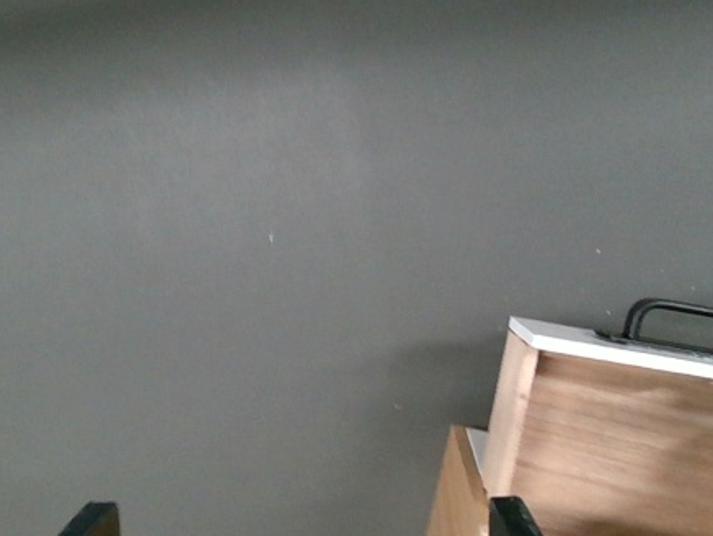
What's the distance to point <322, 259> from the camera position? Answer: 59.7 cm.
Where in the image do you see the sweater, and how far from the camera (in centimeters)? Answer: No sweater in view, so I can't say.
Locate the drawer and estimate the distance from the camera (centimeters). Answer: <669, 460>, 48.2 cm
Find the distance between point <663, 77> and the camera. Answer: 56.5 cm.
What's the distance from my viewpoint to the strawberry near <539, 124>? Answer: I can't see the strawberry here.
